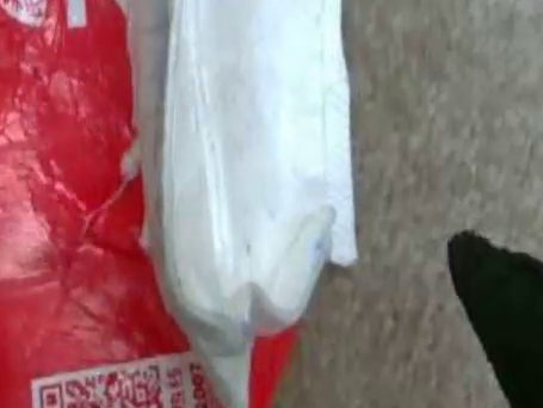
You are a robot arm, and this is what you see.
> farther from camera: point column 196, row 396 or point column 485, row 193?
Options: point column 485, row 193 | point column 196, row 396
point column 485, row 193
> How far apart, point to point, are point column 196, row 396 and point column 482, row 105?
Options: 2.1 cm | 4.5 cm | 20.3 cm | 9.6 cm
9.6 cm
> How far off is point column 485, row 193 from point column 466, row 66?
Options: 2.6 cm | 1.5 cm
2.6 cm
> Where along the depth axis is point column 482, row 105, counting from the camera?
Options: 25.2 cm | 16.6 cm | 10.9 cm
16.6 cm
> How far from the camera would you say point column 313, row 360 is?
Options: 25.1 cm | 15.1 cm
15.1 cm
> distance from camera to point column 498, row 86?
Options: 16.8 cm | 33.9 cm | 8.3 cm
16.8 cm
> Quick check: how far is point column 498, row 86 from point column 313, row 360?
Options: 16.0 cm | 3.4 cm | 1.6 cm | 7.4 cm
7.4 cm
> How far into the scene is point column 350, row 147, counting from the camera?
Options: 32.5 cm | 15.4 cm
15.4 cm
